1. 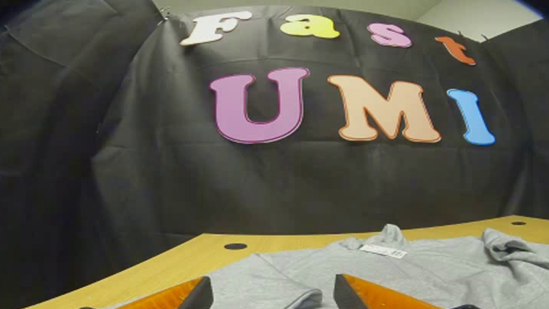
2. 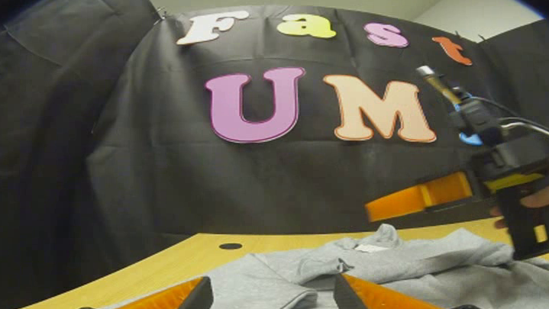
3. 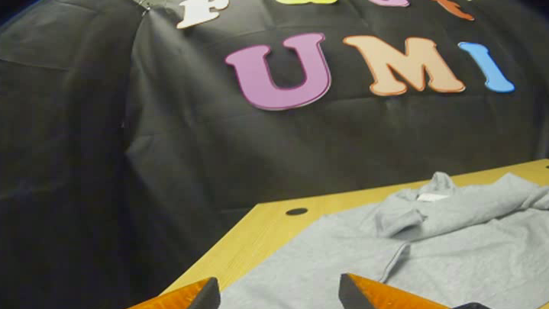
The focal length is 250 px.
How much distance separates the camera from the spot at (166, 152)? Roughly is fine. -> 72 cm.
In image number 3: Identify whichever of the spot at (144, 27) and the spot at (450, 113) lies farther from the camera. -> The spot at (144, 27).
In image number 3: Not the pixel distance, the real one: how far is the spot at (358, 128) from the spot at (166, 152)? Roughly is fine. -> 59 cm.
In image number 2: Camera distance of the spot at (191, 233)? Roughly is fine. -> 65 cm.
